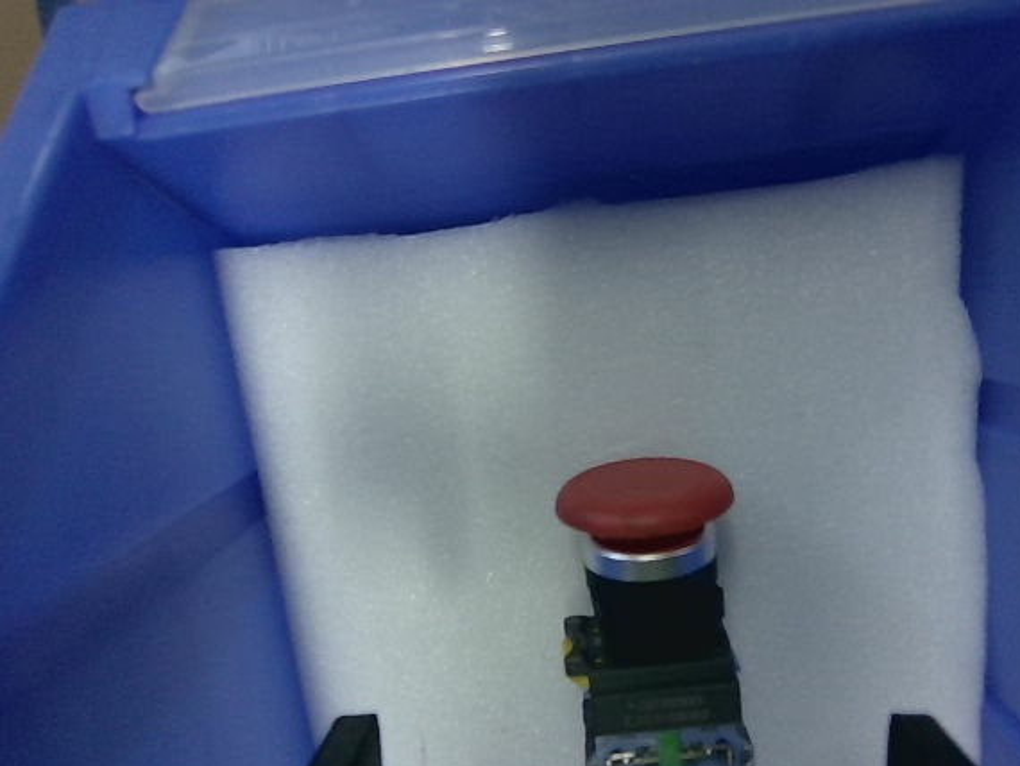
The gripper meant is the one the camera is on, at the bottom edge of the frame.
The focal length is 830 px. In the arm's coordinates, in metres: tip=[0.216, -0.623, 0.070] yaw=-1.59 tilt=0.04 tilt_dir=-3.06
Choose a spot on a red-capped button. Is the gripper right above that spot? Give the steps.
Red-capped button: pixel (637, 505)
Going straight down, the gripper lands at: (635, 689)
Offset right in the picture ≈ 0.001 m
Offset up in the picture ≈ 0.041 m
Picture right, in the arm's axes = (cos(yaw), sin(yaw)) = (cos(-1.59), sin(-1.59)) = (-0.019, -1.000)
Picture up, in the arm's axes = (-sin(yaw), cos(yaw)) = (1.000, -0.019)
Move = offset right × picture right + offset up × picture up = 0.001 × (-0.019, -1.000) + 0.041 × (1.000, -0.019) = (0.041, -0.002) m
Goal = tip + move = (0.216, -0.623) + (0.041, -0.002) = (0.257, -0.625) m
Distance to move = √(0.041² + (-0.002)²) = 0.041 m
Lined up (within 0.02 m)? 0.041 ≥ 0.02, so no
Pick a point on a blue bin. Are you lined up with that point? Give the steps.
Blue bin: pixel (153, 714)
Going straight down, the gripper lands at: (635, 689)
Offset right in the picture ≈ -0.088 m
Offset up in the picture ≈ 0.010 m (measured parallel to the ground, though from here the point appears below the landing spot)
Picture right, in the arm's axes = (cos(yaw), sin(yaw)) = (cos(-1.59), sin(-1.59)) = (-0.019, -1.000)
Picture up, in the arm's axes = (-sin(yaw), cos(yaw)) = (1.000, -0.019)
Move = offset right × picture right + offset up × picture up = -0.088 × (-0.019, -1.000) + 0.010 × (1.000, -0.019) = (0.012, 0.088) m
Goal = tip + move = (0.216, -0.623) + (0.012, 0.088) = (0.228, -0.535) m
Distance to move = √(0.012² + 0.088²) = 0.089 m
Lined up (within 0.02 m)? 0.089 ≥ 0.02, so no
